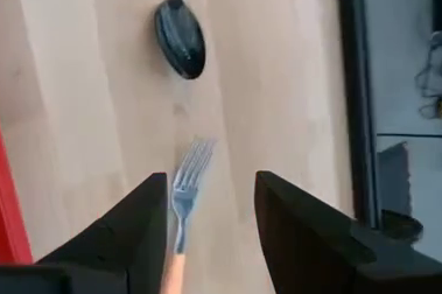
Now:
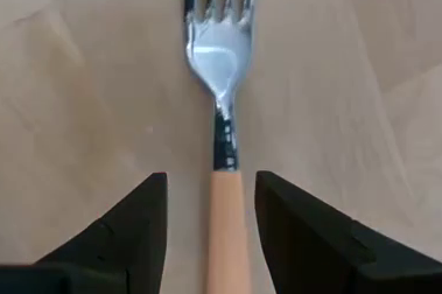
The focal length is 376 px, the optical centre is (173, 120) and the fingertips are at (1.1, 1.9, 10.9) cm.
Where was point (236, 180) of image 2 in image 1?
[181, 258]
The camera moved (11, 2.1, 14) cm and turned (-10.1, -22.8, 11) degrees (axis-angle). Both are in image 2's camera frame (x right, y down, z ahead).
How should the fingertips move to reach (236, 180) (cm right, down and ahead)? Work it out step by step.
In image 1: (181, 258)
Lens distortion: small
With the camera's turn undone = (181, 258) rotated by (10.1, 22.8, -11) degrees = (358, 177)
Disparity in x = 358 - 236 = 122 px
Pixels from centre = 358 - 173 = 185 px
Depth = (focal length · move right - pixels from centre · move ahead) / disparity = (376 · 11 - 185 · 14) / 122 = (4136 - 2590) / 122 = 1546 / 122 = 12.7 cm
Right of the camera = (x - centre x) · depth / focal length = (236 - 173) · 12.7 / 376 = 2.1 cm
Down from the camera = (y - centre y) · depth / focal length = (180 - 120) · 12.7 / 376 = 2.0 cm
Offset = (right, down, depth) - fingertips = (2.1, 2.0, 12.7) - (1.1, 1.9, 10.9) = (1.0, 0.1, 1.8) cm
Would closing now pinch that exact spot? no
